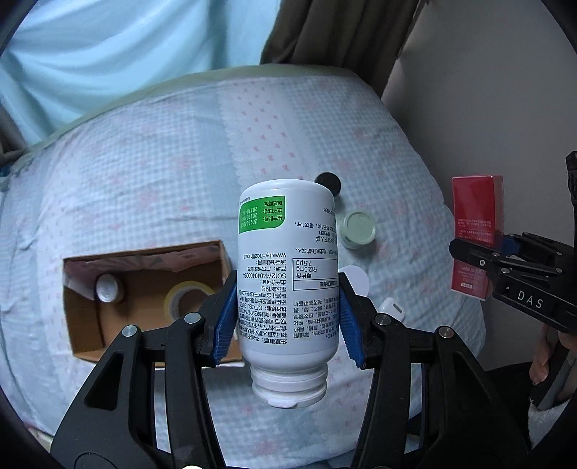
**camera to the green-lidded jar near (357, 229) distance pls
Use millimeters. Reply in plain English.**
378 mm from the camera.

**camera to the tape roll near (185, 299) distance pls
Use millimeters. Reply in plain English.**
325 mm from the camera.

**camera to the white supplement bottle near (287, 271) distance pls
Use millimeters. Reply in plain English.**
77 mm from the camera.

